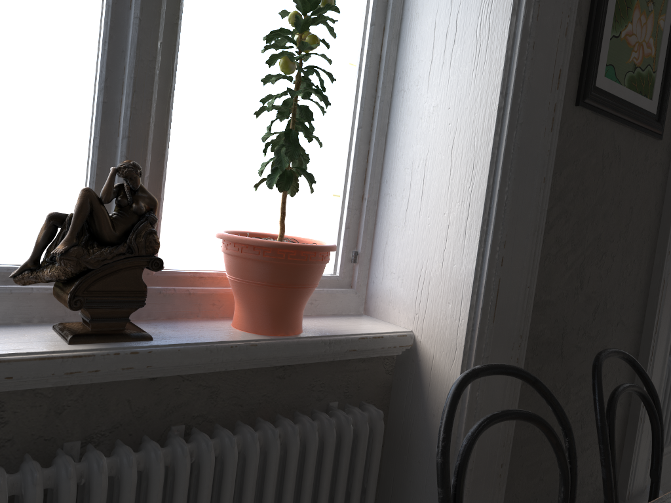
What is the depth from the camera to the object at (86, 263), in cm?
104.8
